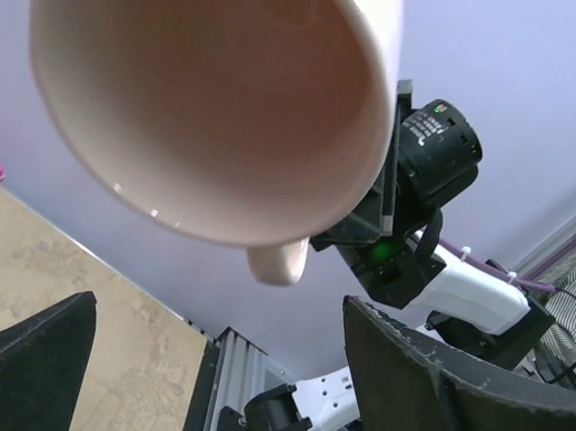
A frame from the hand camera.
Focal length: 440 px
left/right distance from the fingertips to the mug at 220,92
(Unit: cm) 0.1 centimeters right
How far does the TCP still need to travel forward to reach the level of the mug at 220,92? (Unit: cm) approximately 6.2 centimeters
